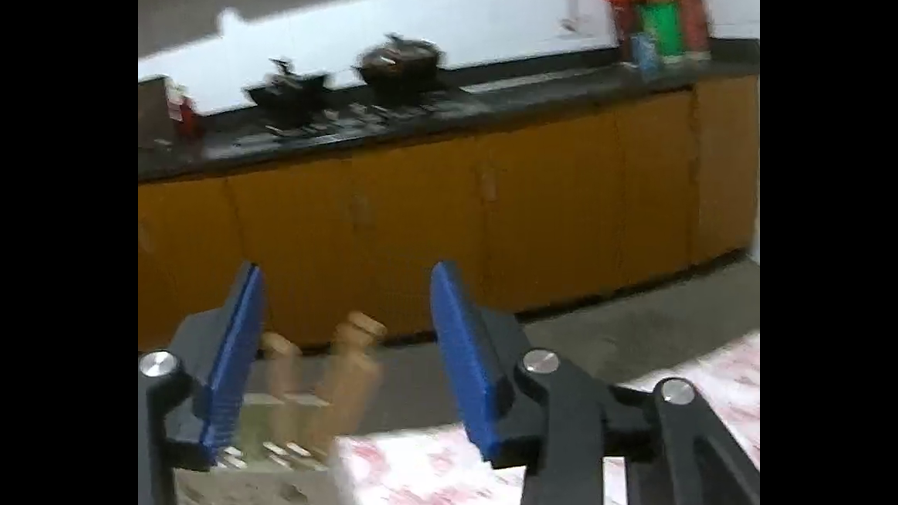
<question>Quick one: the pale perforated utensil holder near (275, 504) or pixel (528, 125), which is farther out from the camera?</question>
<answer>pixel (528, 125)</answer>
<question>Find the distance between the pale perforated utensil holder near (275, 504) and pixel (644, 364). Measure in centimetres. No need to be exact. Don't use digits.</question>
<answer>one hundred thirty-three centimetres</answer>
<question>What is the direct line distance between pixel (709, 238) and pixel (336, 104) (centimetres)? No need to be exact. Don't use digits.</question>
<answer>one hundred fifty-nine centimetres</answer>
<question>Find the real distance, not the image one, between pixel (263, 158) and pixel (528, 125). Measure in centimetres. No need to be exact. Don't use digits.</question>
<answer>eighty-one centimetres</answer>
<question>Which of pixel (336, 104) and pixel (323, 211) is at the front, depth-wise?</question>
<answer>pixel (323, 211)</answer>
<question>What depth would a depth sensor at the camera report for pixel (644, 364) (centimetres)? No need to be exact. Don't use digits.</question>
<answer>one hundred thirty-seven centimetres</answer>
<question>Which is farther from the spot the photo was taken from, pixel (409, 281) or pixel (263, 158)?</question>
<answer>pixel (409, 281)</answer>
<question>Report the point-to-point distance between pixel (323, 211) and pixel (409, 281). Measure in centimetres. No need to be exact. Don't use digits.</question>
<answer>thirty-six centimetres</answer>
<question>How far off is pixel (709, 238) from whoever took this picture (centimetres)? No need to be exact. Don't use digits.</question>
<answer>one hundred sixty-five centimetres</answer>
